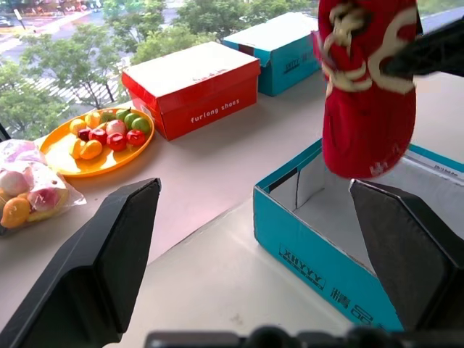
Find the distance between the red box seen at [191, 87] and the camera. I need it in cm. I'd say 44.5 cm.
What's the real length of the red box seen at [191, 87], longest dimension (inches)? Estimated 8.7 in.
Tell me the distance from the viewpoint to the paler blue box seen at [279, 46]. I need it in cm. It's roughly 50.9 cm from the lens.
